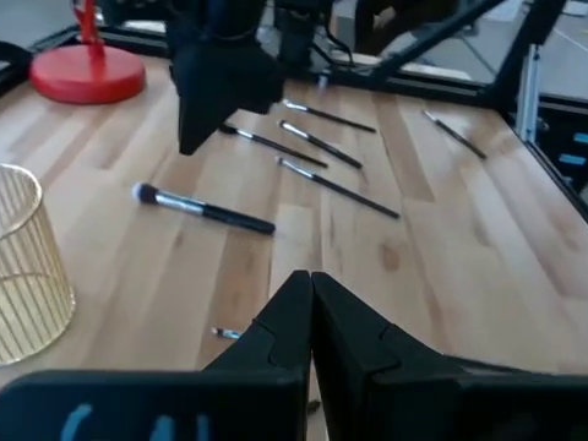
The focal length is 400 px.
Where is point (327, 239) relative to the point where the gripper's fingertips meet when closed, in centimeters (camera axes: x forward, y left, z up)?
(27.0, -2.5, 0.2)

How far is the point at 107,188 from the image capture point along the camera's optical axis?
0.386m

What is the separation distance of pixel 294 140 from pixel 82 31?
1.035ft

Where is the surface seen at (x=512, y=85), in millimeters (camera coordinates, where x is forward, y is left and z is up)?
(662, -358, 222)

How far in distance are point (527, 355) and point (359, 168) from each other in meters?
0.263

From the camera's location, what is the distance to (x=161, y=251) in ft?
1.100

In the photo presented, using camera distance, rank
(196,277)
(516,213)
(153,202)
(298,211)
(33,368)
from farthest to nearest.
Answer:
(516,213) → (298,211) → (153,202) → (196,277) → (33,368)

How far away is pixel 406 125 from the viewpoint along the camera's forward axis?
59.9 centimetres

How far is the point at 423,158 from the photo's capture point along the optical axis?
0.529 m

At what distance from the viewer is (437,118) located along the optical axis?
641 mm

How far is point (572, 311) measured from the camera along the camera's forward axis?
0.357 m

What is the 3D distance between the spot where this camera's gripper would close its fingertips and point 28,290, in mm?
198

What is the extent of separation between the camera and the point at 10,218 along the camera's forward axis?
0.786 feet

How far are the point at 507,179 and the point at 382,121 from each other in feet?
0.618

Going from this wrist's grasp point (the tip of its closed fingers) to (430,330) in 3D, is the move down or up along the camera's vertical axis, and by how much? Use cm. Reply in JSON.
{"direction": "down", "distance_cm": 6.6}

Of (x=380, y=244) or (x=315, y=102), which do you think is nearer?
(x=380, y=244)

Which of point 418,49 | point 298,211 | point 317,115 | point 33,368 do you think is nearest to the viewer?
point 33,368

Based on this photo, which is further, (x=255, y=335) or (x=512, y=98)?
(x=512, y=98)

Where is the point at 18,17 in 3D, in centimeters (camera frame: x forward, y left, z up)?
(303.9, 217.2, 160.2)

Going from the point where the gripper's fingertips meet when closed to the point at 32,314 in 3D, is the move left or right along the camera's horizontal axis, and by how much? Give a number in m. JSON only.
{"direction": "left", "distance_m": 0.167}

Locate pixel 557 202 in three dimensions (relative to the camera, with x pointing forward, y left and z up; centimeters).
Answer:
(49.7, -32.4, 2.2)

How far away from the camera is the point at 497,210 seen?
1.521 ft

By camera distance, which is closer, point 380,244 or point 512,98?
point 380,244

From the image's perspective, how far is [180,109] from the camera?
11.95 inches

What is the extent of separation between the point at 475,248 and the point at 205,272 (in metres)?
0.268

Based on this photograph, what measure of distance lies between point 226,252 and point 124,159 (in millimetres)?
176

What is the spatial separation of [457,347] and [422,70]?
0.592m
